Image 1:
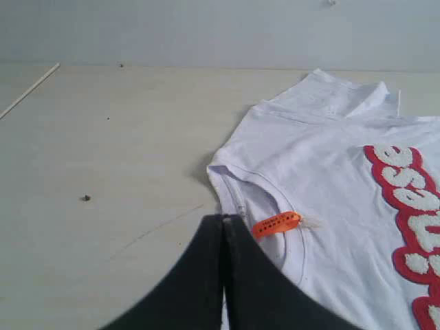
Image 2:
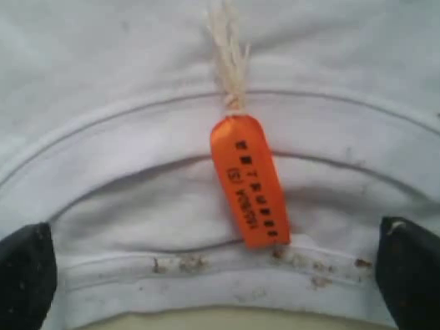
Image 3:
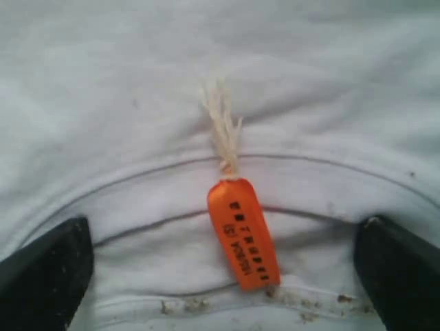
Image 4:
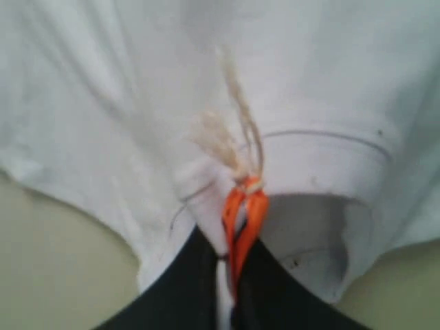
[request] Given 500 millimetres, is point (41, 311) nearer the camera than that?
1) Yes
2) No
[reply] 1
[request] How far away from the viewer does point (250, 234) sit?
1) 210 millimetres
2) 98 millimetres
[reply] 2
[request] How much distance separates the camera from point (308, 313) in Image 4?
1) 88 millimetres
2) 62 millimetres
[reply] 2
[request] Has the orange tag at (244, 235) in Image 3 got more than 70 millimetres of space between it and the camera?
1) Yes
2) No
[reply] 1
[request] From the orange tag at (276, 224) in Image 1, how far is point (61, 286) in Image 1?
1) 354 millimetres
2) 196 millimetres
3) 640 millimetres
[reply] 2
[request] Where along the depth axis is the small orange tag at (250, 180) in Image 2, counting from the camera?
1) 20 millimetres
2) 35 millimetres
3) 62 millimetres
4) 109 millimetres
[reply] 4
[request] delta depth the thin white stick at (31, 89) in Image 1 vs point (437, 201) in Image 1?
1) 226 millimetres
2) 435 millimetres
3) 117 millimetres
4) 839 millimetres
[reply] 1
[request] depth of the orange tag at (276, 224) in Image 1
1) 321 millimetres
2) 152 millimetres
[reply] 1
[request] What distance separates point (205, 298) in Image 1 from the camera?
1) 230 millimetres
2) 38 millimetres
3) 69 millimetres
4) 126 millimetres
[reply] 3
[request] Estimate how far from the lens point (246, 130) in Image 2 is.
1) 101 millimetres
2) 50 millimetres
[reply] 1
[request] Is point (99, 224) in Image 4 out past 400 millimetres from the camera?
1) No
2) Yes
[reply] 1
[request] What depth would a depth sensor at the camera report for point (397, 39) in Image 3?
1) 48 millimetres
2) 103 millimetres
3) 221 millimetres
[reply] 2
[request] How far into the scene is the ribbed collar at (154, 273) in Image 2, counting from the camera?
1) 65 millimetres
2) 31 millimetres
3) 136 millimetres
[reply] 3
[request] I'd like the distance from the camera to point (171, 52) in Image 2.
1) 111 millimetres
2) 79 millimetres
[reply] 1
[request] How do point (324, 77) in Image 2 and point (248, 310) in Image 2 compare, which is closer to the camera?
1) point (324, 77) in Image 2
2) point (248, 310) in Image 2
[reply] 1
